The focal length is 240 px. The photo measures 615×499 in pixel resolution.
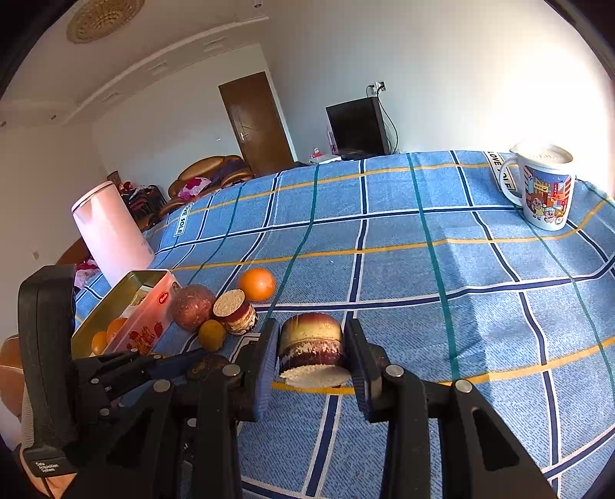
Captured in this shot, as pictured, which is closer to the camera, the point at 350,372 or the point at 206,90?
the point at 350,372

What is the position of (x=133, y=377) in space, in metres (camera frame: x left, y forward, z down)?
(0.133, 0.125, 0.085)

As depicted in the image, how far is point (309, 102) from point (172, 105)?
257.9 cm

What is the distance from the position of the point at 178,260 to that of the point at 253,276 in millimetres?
246

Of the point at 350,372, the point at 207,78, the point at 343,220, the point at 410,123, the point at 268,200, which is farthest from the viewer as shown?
the point at 207,78

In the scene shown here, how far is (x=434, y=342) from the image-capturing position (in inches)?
5.57

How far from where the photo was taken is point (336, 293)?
0.708 feet

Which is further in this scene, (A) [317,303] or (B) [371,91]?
(B) [371,91]

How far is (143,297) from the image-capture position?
1.029 ft

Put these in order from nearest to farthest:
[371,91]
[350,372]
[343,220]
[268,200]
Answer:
[350,372] < [343,220] < [268,200] < [371,91]

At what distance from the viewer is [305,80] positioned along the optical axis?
2.225m

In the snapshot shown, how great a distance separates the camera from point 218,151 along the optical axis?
367.4 centimetres

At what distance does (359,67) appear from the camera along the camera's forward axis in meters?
1.308

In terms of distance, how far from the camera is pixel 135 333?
0.651ft

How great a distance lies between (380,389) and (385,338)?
0.311ft

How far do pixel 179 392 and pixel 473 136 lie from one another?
135.3 cm

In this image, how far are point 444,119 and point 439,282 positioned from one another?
4.204 ft

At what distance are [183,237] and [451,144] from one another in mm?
1333

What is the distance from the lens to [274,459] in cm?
10.8

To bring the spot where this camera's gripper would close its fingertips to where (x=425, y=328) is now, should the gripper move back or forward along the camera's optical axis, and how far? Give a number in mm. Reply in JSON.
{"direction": "forward", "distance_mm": 24}

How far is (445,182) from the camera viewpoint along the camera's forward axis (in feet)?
0.941

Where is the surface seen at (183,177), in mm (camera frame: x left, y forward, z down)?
(2081, 3292, -1422)

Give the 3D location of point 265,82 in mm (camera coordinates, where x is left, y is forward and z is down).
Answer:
(835, 3346, -3367)

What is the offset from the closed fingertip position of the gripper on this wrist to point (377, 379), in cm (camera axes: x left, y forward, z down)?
(-2.3, -5.6, 0.4)

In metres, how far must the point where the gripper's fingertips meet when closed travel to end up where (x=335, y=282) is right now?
0.105

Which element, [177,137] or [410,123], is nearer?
[410,123]

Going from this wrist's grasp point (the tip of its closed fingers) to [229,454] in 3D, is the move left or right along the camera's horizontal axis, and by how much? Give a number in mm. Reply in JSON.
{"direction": "left", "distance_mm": 21}
